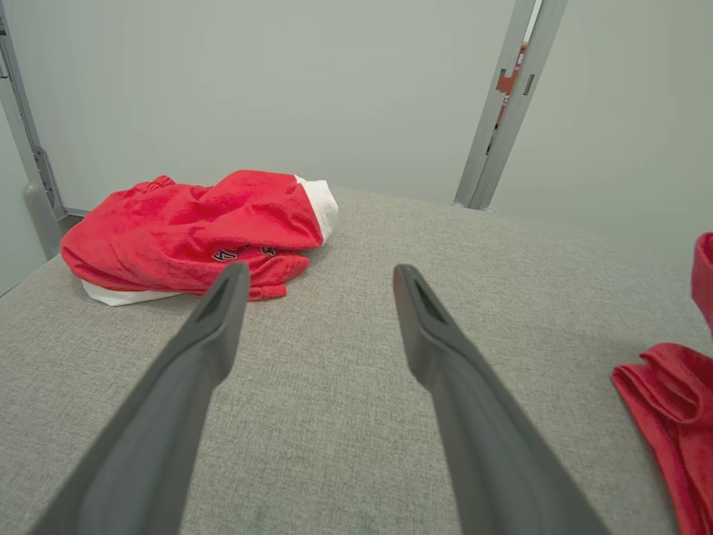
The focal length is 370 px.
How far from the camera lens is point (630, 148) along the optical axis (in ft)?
2.35

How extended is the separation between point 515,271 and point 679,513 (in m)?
0.20

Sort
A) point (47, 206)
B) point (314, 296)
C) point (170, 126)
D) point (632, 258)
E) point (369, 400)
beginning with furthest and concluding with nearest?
point (170, 126)
point (47, 206)
point (632, 258)
point (314, 296)
point (369, 400)

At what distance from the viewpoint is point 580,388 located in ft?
0.81

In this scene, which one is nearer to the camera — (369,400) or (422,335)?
(422,335)

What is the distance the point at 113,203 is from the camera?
30.2 centimetres

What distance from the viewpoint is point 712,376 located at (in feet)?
0.75

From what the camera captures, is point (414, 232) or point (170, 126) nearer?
point (414, 232)

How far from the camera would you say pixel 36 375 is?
19.2 cm

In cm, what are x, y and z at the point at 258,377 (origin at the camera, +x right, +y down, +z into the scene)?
(-5.9, 6.6, 21.4)

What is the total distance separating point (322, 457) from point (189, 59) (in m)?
0.75

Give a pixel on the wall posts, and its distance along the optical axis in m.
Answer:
(13, 111), 0.523 m

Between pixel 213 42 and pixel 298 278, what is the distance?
0.60 meters

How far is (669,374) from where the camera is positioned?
23.5cm

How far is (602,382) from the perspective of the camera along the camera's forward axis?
0.25 metres

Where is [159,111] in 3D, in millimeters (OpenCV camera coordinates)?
(-414, -331, 705)

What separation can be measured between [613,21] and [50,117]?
43.64 inches

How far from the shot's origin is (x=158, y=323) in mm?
235
